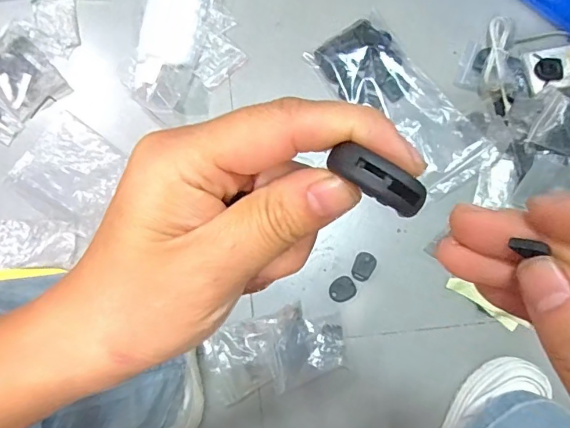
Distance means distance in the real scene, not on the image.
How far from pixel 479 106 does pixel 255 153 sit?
2.044ft

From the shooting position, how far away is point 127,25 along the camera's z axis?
0.73m

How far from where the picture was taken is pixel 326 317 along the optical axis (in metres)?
0.63

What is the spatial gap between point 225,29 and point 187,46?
6.5 centimetres

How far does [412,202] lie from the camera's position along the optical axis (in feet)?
0.39

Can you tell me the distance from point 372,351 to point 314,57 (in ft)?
1.43

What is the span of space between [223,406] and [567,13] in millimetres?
739

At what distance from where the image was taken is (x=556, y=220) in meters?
0.12

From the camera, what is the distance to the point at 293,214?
0.13 meters

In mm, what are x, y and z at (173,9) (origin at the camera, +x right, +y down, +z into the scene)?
(-174, -319, 707)

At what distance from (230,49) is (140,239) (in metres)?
0.64

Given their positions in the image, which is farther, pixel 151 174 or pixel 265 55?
pixel 265 55

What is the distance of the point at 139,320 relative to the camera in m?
0.13

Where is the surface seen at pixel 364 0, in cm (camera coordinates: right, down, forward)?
(12.6, -34.1, 72.9)

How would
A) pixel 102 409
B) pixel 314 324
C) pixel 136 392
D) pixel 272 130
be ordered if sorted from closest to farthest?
pixel 272 130
pixel 102 409
pixel 136 392
pixel 314 324

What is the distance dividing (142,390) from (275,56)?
1.686 feet

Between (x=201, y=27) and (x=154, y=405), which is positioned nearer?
(x=154, y=405)

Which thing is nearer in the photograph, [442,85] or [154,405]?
[154,405]

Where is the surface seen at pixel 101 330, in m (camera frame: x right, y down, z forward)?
(-0.054, 0.034, 0.134)

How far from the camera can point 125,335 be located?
5.25 inches

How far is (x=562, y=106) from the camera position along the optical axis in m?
0.60

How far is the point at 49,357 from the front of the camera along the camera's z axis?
13.9 centimetres

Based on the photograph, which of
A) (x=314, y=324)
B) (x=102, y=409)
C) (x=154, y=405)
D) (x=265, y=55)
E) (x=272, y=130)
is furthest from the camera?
(x=265, y=55)
